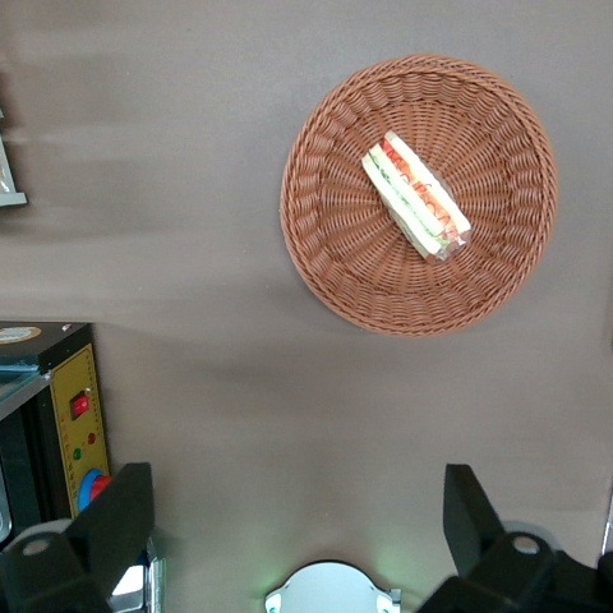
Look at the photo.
width of the round reddish-brown wicker basket at (337,256) (m): 0.29
the round reddish-brown wicker basket at (337,256) camera distance (m): 0.58
